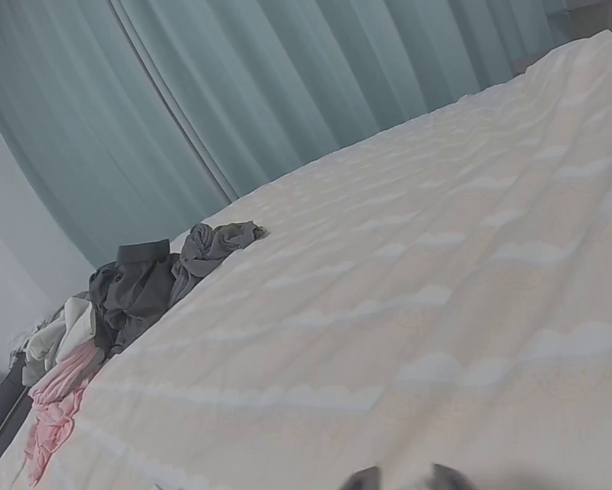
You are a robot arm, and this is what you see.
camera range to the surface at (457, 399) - 4.8 in.
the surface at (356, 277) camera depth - 11.1 in.
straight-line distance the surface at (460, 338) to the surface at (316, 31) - 52.5 in.
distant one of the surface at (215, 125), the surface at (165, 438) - The surface at (215, 125).
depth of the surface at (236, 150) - 61.0 in.
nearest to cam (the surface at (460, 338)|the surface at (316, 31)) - The surface at (460, 338).
